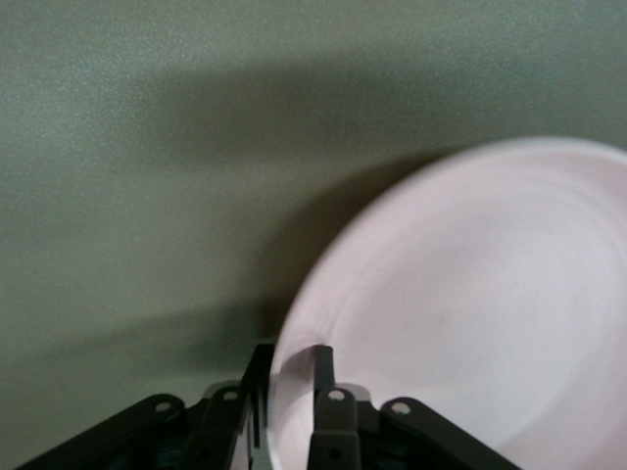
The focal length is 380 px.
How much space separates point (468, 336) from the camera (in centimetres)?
15.6

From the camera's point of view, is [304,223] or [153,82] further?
[304,223]

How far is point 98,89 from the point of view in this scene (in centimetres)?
12.0

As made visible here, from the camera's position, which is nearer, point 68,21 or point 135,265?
point 68,21

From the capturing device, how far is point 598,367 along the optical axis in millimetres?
167

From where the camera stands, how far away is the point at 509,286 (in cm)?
15.1

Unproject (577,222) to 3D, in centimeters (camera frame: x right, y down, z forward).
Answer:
(9.9, -0.6, 14.3)

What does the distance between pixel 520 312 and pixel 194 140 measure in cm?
14.4

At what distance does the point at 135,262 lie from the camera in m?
0.14

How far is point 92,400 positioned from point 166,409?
69mm

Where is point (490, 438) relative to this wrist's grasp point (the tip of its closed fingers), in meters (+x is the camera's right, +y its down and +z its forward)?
(0.090, 0.029, 0.009)

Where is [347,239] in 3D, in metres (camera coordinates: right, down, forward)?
(0.010, 0.000, 0.128)

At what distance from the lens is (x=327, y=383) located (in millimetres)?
129

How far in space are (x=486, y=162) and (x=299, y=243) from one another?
0.07 m

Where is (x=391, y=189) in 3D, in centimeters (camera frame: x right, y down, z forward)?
(2.9, -1.9, 14.6)

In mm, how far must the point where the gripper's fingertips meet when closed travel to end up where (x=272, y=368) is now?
39

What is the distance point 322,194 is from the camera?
0.467 ft

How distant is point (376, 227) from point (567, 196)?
2.83 inches

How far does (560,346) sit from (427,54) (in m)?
0.13

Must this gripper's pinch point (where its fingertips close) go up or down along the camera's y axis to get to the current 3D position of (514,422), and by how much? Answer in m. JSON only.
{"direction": "down", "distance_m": 0.022}

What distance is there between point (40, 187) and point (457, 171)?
0.457ft

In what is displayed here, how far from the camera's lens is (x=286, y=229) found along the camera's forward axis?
14.4 centimetres

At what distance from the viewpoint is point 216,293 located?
14.8cm

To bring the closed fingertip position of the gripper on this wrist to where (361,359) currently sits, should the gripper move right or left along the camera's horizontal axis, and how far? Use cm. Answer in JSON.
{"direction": "right", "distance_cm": 2.8}

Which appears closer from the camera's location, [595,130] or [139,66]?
[139,66]
